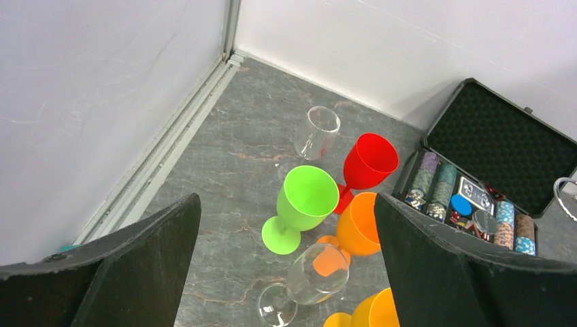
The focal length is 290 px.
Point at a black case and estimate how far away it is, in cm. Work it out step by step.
Pixel: (507, 151)
Edge pixels: (428, 130), (545, 208)
Apparent size = √((545 − 428)² + (208 − 130)²) = 141 px
Actual size ≈ 33.4 cm
Depth = focal length × actual size / apparent size = 290 × 33.4 / 141 = 68.7 cm
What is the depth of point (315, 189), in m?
0.446
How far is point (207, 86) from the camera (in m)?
0.724
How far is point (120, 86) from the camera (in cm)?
43.9
